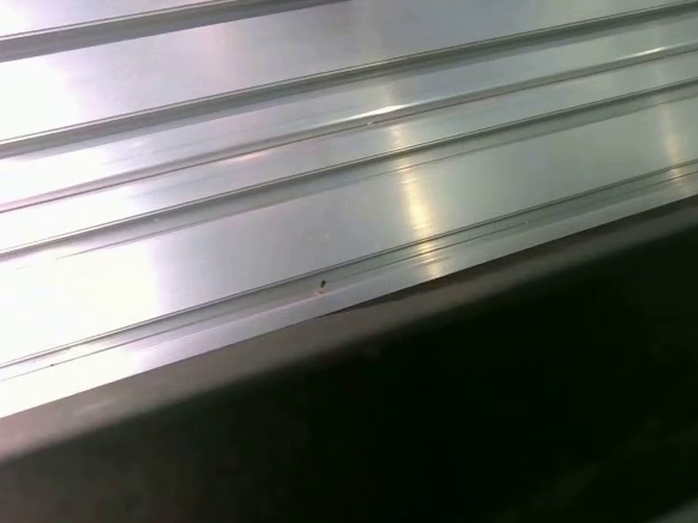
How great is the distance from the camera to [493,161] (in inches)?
8.17

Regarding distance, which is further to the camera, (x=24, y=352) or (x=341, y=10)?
(x=341, y=10)

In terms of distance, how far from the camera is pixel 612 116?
0.715ft

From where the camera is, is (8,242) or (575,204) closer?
(8,242)

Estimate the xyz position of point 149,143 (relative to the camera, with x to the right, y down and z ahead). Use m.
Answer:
(-0.076, -0.045, 0.182)

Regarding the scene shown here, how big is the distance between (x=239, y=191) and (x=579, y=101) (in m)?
0.156

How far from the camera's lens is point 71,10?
182 millimetres

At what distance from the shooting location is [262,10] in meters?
0.194

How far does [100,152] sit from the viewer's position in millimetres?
179

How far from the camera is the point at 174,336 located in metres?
0.182

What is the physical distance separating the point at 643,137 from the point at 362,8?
0.143m

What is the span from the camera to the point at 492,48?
206mm

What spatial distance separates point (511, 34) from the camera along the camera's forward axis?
0.682 feet

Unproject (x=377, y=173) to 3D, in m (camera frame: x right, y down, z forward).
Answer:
(0.012, -0.037, 0.199)

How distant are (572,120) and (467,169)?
0.186 ft

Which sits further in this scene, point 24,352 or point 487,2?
point 487,2

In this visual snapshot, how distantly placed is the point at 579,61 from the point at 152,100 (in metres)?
0.184

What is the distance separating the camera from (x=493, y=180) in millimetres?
207

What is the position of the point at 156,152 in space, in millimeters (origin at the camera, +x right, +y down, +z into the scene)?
(-73, -41, 182)

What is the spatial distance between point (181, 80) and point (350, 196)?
0.258ft

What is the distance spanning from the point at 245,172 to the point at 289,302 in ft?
0.178
